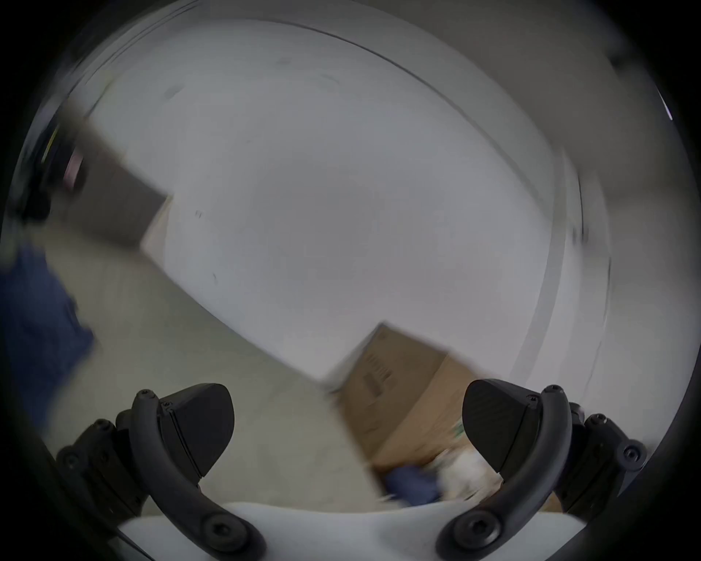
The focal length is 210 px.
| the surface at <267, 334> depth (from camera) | 105.0 cm. |
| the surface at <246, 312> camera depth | 103.4 cm. |
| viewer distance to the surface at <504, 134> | 120.2 cm. |
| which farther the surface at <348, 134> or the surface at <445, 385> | The surface at <348, 134>. |
